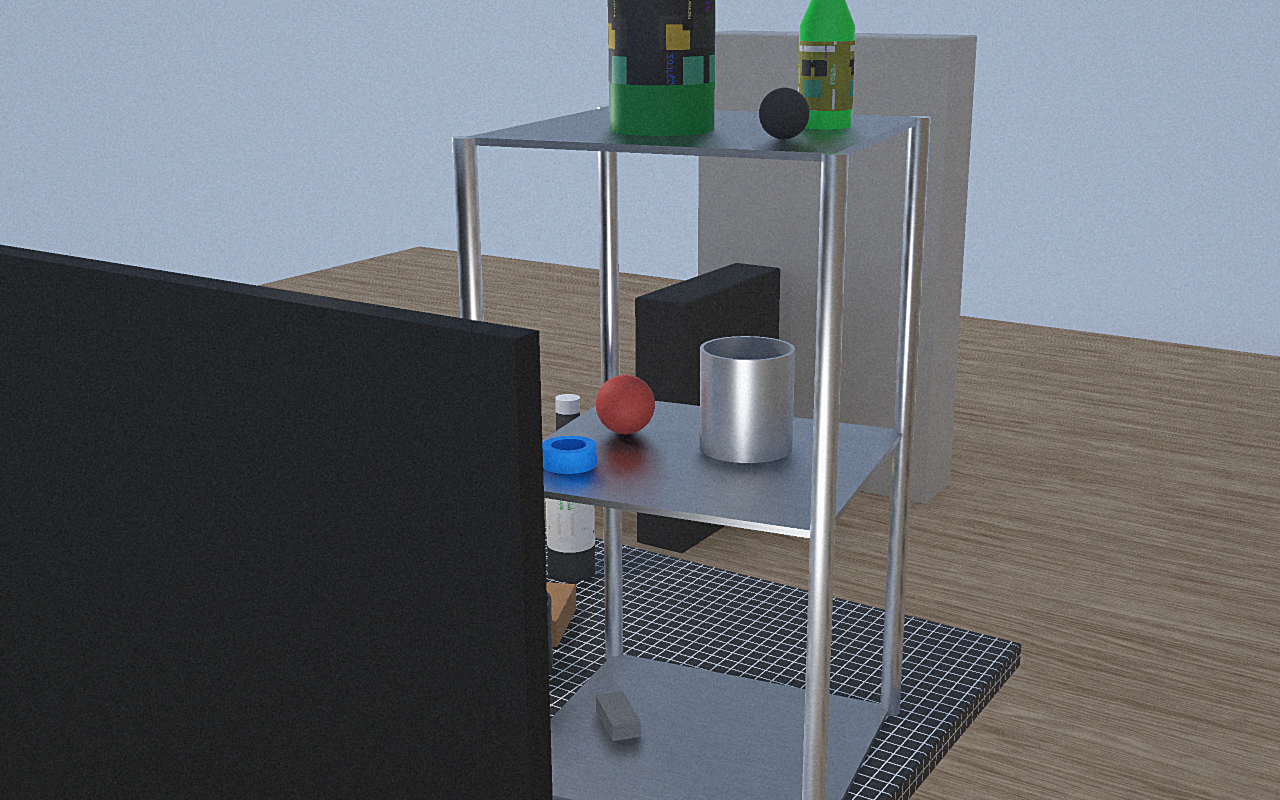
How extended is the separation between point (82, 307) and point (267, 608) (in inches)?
8.77

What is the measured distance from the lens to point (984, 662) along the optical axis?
1548 millimetres

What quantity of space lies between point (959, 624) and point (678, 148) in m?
2.363

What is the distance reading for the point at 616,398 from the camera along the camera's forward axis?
1.323 meters

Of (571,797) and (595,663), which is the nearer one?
(571,797)

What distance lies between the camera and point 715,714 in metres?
1.432

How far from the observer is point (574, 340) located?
5708mm

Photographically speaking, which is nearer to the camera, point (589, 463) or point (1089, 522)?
point (589, 463)

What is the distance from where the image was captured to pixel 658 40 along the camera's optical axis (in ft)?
3.682

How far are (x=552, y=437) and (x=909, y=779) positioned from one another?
46.8cm

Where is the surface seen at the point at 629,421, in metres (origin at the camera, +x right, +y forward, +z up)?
(-0.010, 1.326, -0.020)

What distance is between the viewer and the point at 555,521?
1740 millimetres

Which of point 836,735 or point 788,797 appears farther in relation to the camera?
point 836,735

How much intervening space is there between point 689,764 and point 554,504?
0.473 meters

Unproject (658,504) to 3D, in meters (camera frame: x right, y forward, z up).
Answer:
(0.015, 1.176, -0.087)

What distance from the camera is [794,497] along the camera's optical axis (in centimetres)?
118.9

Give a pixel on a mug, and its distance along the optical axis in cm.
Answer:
(746, 399), 125.5 cm

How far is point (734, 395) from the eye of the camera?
49.47 inches
